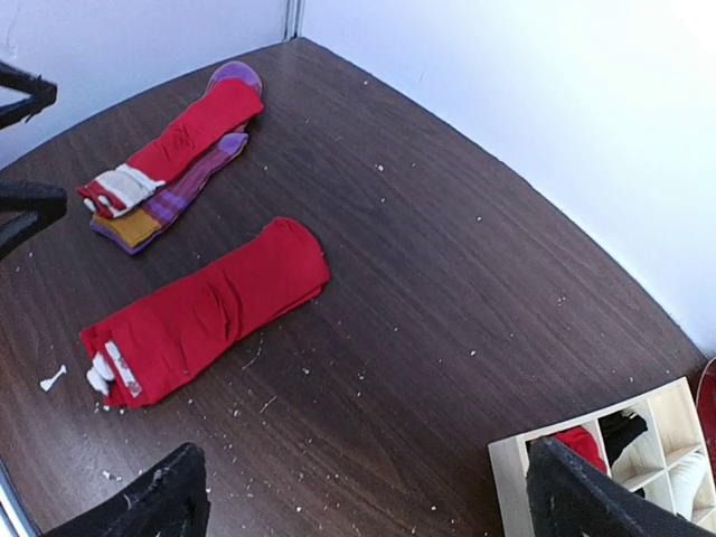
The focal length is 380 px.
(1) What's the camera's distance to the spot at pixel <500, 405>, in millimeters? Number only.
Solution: 326
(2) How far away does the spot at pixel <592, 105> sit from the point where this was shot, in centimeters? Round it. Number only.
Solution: 40
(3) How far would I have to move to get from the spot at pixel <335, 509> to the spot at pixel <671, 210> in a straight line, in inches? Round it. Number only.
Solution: 21
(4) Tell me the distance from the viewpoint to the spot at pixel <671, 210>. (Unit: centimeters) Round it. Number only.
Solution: 39
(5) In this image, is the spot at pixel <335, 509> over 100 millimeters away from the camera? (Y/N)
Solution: Y
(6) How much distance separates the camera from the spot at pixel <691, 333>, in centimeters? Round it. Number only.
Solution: 43
